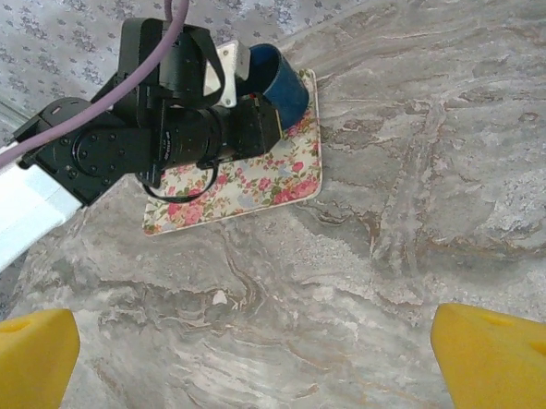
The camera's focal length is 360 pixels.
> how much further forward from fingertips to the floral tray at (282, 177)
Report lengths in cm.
~35.8 cm
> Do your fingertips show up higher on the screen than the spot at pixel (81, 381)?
yes
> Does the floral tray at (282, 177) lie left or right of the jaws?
right
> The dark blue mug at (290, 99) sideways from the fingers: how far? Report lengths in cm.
5.0 cm right
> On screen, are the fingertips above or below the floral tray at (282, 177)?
below
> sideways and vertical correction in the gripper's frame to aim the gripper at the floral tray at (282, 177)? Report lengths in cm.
4.0 cm right, then 11.5 cm down
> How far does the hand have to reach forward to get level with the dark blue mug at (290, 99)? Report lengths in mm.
~396 mm
